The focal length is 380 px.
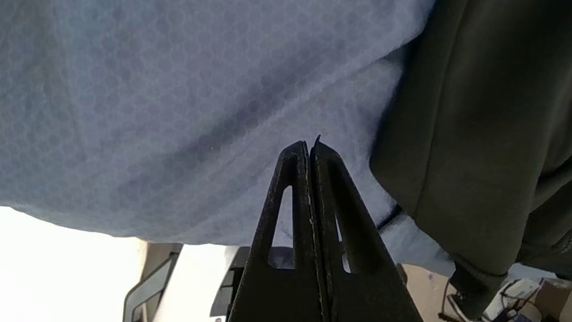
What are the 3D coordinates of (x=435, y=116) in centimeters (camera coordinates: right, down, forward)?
(8.5, -2.5, 21.5)

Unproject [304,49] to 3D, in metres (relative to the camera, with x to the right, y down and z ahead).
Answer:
(0.010, -0.059, 0.198)

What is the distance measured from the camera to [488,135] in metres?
0.22

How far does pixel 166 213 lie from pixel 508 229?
0.21 meters

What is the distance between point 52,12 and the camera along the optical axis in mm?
166

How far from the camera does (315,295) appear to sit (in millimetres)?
77

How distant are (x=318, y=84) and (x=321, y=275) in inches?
5.29

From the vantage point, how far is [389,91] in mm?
226

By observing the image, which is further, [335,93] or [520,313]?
[520,313]

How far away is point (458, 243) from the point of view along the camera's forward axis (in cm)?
25.0

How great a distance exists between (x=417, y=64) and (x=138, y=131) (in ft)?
0.52

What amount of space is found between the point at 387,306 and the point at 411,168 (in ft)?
0.54

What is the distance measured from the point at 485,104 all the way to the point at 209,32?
15.7 cm

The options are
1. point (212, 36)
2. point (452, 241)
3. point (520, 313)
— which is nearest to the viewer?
point (212, 36)

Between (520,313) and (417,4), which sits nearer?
(417,4)

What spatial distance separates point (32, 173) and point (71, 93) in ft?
0.19

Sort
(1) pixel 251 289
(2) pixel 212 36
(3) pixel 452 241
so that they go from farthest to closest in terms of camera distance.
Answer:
(3) pixel 452 241, (2) pixel 212 36, (1) pixel 251 289

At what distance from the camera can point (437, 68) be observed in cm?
20.9

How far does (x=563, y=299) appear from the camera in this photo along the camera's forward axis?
1505 mm

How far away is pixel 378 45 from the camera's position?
20.4 cm

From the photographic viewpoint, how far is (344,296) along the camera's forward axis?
0.249 ft

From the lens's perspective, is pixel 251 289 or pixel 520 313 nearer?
pixel 251 289

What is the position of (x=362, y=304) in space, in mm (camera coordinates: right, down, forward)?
(15, 29, 75)
